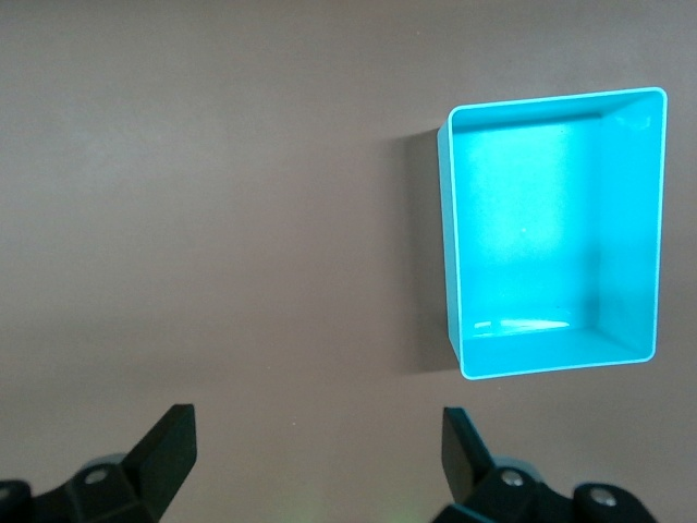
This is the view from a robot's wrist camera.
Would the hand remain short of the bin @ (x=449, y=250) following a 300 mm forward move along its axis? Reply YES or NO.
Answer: YES.
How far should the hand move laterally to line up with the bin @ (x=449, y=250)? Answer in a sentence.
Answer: The off-center distance of the bin @ (x=449, y=250) from the gripper centerline is 141 mm right.
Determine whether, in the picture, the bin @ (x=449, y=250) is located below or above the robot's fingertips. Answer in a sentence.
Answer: The bin @ (x=449, y=250) appears above the robot's fingertips in the picture.
